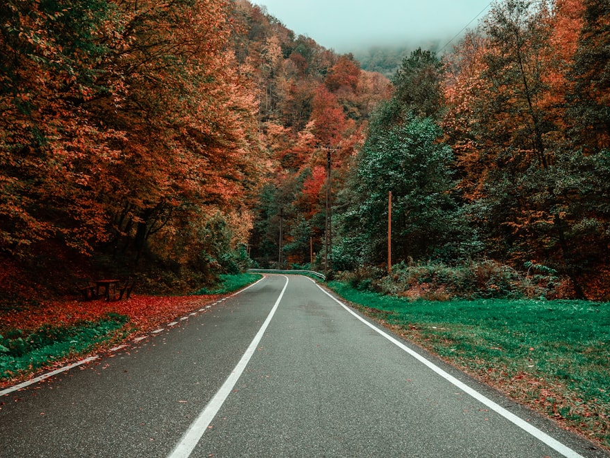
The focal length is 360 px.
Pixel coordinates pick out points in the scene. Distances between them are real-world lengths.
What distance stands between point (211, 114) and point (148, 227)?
461 inches

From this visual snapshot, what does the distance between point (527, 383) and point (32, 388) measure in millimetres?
6318

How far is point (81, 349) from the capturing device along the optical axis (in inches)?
247

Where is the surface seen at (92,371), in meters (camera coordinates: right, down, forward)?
(-2.96, 1.98, 4.98)

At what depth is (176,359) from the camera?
5.67 m

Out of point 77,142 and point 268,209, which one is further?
point 268,209

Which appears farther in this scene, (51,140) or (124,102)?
(124,102)

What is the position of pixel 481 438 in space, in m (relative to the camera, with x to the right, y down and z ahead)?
(1.55, 1.83, 3.21)

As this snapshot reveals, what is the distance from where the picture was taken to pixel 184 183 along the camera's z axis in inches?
468

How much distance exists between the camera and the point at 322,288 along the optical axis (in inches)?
1049

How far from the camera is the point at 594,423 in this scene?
12.1ft

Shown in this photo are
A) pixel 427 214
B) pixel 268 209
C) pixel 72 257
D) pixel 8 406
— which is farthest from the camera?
pixel 268 209

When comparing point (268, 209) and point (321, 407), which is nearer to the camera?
point (321, 407)

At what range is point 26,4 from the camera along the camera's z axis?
17.1 feet

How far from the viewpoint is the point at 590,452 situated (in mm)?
3058

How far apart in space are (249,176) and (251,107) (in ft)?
10.7

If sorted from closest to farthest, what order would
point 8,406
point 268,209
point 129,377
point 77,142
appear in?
point 8,406
point 129,377
point 77,142
point 268,209

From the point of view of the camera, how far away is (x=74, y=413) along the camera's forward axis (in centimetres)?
352

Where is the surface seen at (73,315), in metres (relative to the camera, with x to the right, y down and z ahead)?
(-5.84, 2.18, 9.01)

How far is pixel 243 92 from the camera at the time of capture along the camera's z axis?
17.3 meters

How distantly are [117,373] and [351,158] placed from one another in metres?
46.7

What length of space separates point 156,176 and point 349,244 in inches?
924

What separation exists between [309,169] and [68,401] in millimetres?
63990
